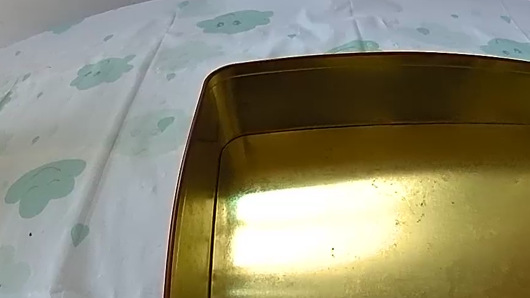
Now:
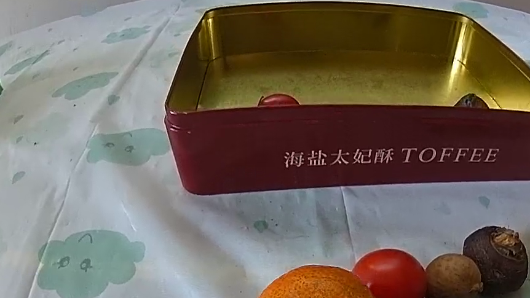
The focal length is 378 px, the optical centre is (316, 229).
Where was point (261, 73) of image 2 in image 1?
[307, 185]
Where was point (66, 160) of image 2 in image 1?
out of view
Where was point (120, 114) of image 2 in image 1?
[93, 275]
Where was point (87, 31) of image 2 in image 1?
[56, 61]
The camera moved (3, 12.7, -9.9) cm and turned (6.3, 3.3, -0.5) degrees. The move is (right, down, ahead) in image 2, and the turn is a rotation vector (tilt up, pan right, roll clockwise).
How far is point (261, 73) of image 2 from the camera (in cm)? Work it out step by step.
Same point in image 1: (307, 185)
Lens distortion: too large to triangulate
Depth ~ 28.9 cm
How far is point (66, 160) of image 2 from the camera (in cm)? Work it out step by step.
Same point in image 1: out of view, so can't triangulate
Depth ~ 21.8 cm
